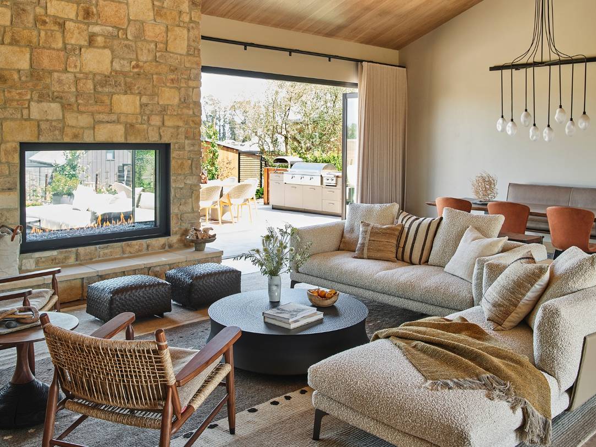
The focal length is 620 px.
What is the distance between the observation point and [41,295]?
13.0 ft

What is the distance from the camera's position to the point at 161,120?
6040 mm

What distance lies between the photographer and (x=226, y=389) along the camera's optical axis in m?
3.11

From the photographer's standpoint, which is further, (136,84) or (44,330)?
(136,84)

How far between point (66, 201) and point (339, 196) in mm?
6641

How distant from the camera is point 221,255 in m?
6.28

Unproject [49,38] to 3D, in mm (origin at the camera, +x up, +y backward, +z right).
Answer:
(1563, -5195, -2098)

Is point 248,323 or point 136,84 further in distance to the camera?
point 136,84

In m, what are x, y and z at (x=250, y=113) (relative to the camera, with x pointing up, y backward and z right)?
(2.66, -15.03, -1.16)

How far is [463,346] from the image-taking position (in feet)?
9.60

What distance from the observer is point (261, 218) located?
11345mm

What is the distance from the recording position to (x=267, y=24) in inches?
299

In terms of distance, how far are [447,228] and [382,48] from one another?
5026 mm

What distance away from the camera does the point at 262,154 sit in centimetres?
1424

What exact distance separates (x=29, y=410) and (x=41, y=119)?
9.64 ft

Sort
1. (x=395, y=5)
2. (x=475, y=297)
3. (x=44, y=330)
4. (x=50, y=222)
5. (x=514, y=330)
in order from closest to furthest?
1. (x=44, y=330)
2. (x=514, y=330)
3. (x=475, y=297)
4. (x=50, y=222)
5. (x=395, y=5)

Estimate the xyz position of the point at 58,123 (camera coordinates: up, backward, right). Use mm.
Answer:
(867, -5332, -2072)

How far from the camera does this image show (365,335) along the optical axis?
3.91m

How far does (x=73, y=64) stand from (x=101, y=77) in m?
0.28

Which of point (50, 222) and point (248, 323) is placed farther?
point (50, 222)

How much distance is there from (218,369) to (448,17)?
733 centimetres

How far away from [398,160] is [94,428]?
715 centimetres

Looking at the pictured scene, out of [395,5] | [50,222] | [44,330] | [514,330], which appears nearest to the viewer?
[44,330]
